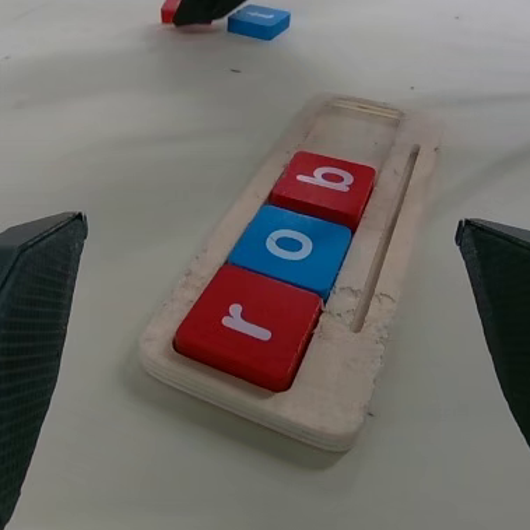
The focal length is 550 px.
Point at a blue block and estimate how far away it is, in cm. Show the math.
Position in the image: (295, 248)
Edge pixels: (246, 229), (341, 265)
Apparent size = √((341 - 246)² + (265 - 229)²) = 102 px
True size ≈ 3.0 cm
Depth = focal length × true size / apparent size = 550 × 3.0 / 102 = 16.2 cm
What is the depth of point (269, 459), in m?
0.123
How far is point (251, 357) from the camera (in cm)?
13.0
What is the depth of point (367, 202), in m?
0.184
